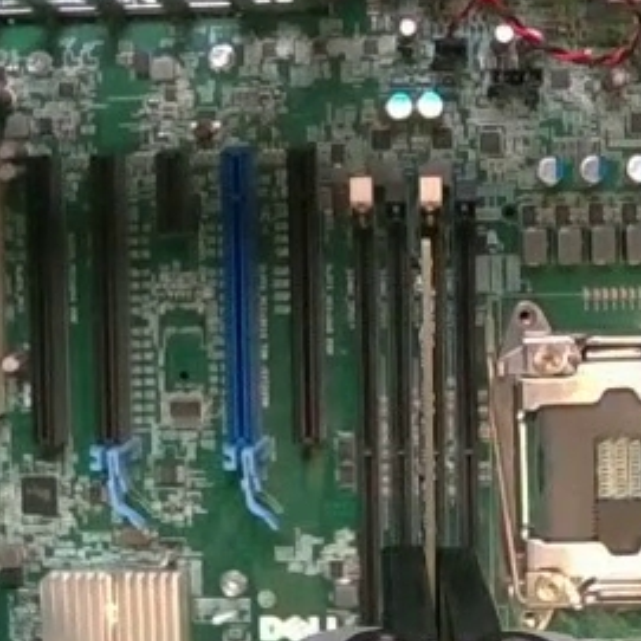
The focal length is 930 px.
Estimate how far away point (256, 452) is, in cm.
28.5
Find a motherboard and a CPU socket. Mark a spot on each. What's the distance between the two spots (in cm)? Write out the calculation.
Motherboard: at (266, 299), depth ≈ 29.4 cm
CPU socket: at (625, 429), depth ≈ 28.7 cm
Gap across the image ≈ 11.8 cm
Depth gap = 29.4 - 28.7 = 0.7 cm
Total distance = sqrt(gap across the image^2 + depth gap^2) = sqrt(11.8^2 + 0.7^2) = 11.8 cm
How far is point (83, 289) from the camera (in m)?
0.297
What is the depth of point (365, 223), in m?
0.286
